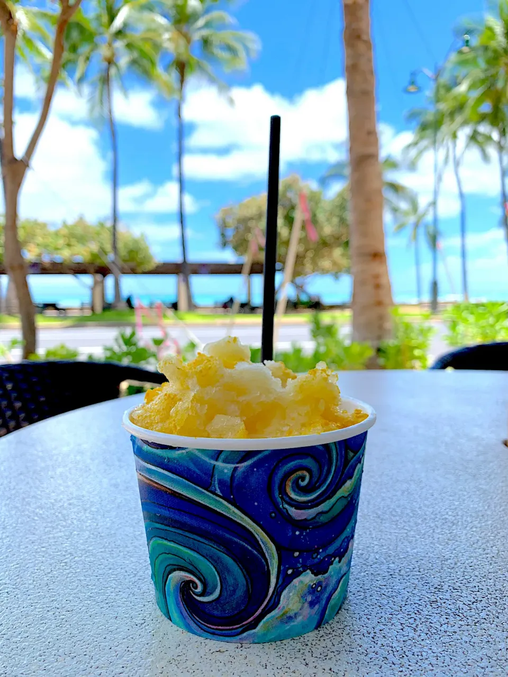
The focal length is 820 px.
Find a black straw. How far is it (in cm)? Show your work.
Position in the image: (271, 245)
Endpoints: (266, 359), (275, 115)
Size in the image = sqrt((275 - 266)^2 + (359 - 115)^2) = 244 px
Actual size: about 12.0 cm
Distance = focal length * actual size / size in the image = 820 * 12.0 / 244 = 40.3 cm
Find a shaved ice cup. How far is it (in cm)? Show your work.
Position in the image: (251, 527)
Endpoints: (150, 556), (359, 495)
Size in the image = sqrt((359 - 150)^2 + (556 - 495)^2) = 218 px
Actual size: about 10.1 cm
Distance = focal length * actual size / size in the image = 820 * 10.1 / 218 = 38.0 cm
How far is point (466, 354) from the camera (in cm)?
59.9
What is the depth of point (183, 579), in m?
0.383
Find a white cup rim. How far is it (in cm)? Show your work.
Position in the image: (256, 440)
Endpoints: (130, 432), (374, 422)
Size in the image = sqrt((374 - 130)^2 + (432 - 422)^2) = 244 px
Actual size: about 11.2 cm
Distance = focal length * actual size / size in the image = 820 * 11.2 / 244 = 37.6 cm
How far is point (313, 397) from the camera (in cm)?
38.5
